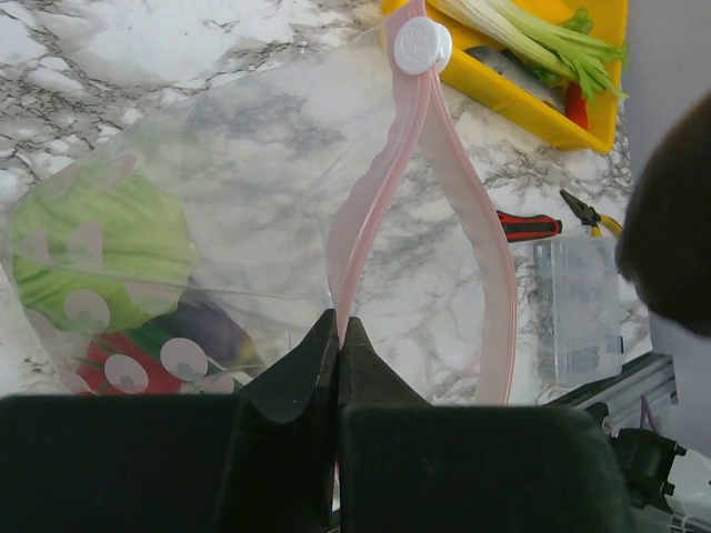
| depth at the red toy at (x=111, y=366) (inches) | 11.2 |
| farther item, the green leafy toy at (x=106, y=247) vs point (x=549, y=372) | point (x=549, y=372) |
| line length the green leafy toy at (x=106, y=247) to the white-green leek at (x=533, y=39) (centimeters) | 55.1 |
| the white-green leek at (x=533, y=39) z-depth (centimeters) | 55.0 |
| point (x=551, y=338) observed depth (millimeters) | 600 |
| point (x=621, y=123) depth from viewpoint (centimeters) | 72.9 |
